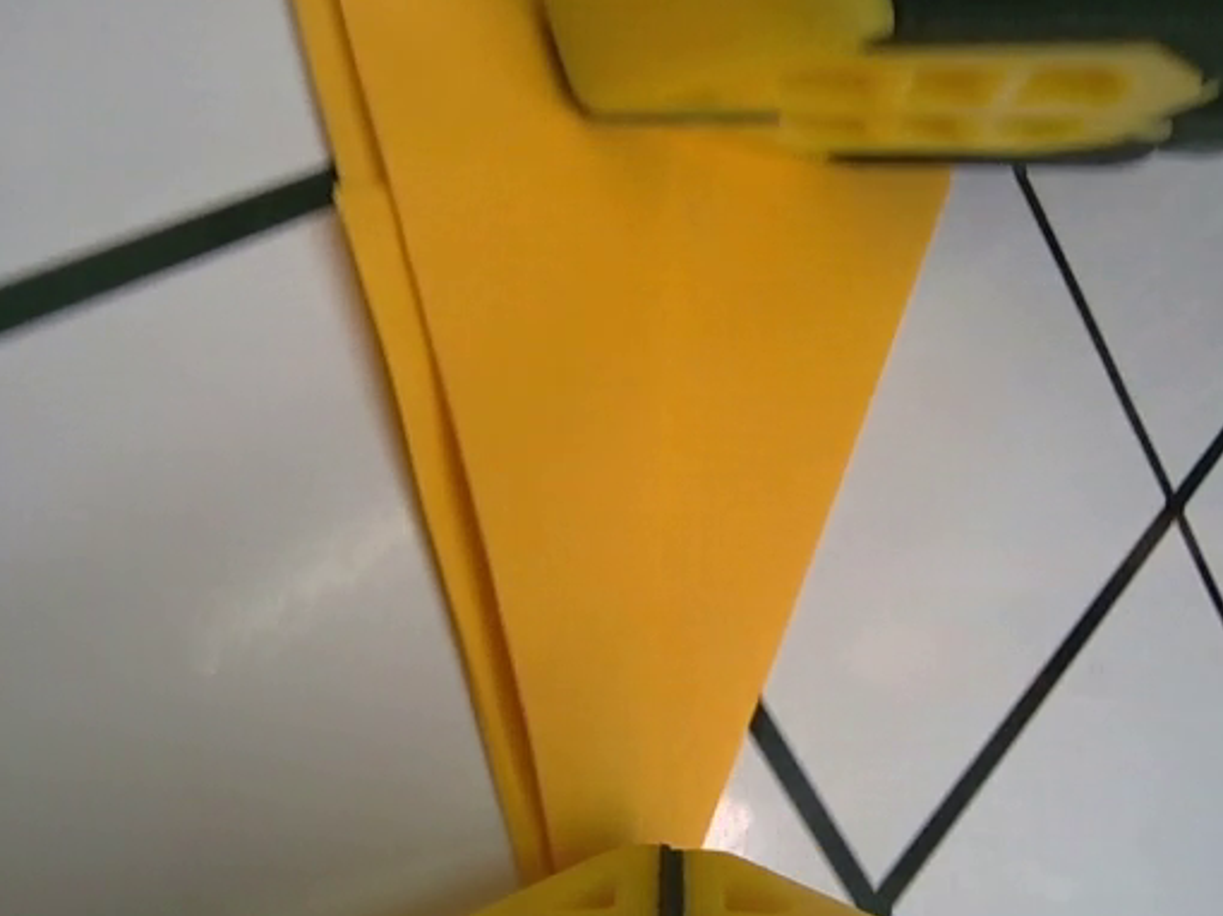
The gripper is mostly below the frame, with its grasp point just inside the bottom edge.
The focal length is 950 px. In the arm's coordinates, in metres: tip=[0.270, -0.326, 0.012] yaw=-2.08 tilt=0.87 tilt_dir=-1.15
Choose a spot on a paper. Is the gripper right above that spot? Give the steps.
Paper: at (639, 454)
Going straight down, the gripper lands at: (641, 893)
Offset right in the image ≈ -0.002 m
Offset up in the image ≈ 0.046 m
Image right, in the arm's axes = (cos(yaw), sin(yaw)) = (cos(-2.08), sin(-2.08)) = (-0.487, -0.873)
Image up, in the arm's axes = (-sin(yaw), cos(yaw)) = (0.873, -0.487)
Move = offset right · image right + offset up · image up = -0.002 · (-0.487, -0.873) + 0.046 · (0.873, -0.487) = (0.041, -0.021) m
Target = tip + move = (0.270, -0.326) + (0.041, -0.021) = (0.311, -0.347) m
Length of the move = √(0.041² + (-0.021)²) = 0.046 m
Lined up (within 0.02 m)? 0.046 ≥ 0.02, so no
